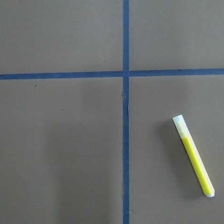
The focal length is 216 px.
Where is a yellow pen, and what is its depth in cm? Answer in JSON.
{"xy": [193, 156], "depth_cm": 33.4}
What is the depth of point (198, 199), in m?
0.340
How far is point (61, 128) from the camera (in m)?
0.370
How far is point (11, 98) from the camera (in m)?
0.383
